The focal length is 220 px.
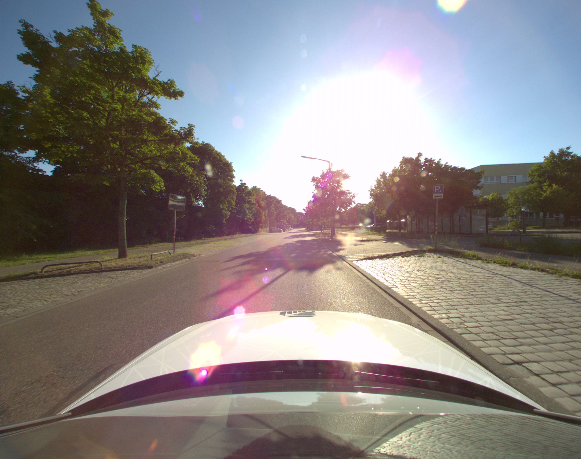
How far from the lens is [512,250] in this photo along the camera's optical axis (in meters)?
9.32

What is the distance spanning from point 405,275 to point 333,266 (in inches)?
105

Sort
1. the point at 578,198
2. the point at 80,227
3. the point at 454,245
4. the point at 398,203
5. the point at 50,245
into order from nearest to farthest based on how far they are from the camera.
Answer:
the point at 454,245 < the point at 50,245 < the point at 80,227 < the point at 398,203 < the point at 578,198

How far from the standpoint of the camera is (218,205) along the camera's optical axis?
3010cm

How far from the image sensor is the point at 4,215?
34.9 ft

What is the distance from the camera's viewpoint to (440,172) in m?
21.0

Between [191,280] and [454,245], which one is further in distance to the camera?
[454,245]

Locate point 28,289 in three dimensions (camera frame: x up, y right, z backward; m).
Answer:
(-1.64, -7.18, -5.86)

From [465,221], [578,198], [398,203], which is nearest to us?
[465,221]

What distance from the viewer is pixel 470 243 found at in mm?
12495

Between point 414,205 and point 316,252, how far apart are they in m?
19.6

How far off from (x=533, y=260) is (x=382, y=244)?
8.36 metres

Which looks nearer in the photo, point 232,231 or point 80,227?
point 80,227

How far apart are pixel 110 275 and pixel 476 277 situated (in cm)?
1137

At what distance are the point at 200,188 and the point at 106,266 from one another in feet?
52.2

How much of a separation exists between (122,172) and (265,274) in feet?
27.8

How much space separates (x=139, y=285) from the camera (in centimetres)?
635

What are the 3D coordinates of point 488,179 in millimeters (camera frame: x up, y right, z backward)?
(14299, 57760, -64777)

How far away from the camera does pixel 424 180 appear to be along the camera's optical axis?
908 inches

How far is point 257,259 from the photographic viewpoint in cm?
1041

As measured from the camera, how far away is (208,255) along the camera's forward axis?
13.3m

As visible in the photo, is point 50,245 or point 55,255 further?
point 50,245

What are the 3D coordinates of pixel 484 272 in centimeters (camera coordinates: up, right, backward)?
(-124, 538, -615)
